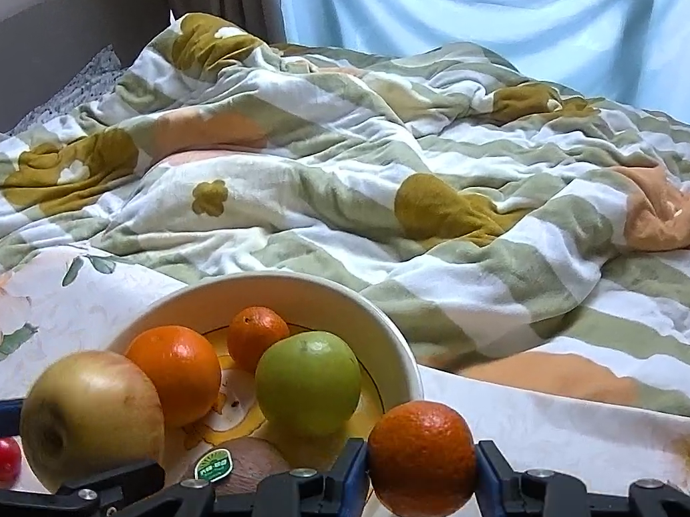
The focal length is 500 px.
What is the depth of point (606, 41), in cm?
104.6
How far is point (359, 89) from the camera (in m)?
0.803
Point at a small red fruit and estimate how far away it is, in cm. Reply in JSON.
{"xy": [1, 457], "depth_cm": 20.9}
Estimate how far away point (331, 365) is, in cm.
21.8
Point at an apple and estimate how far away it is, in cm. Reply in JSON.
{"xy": [92, 417], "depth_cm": 16.2}
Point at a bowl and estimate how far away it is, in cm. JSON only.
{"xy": [398, 351], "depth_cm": 23.8}
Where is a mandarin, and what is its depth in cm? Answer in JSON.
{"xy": [423, 461], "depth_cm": 11.6}
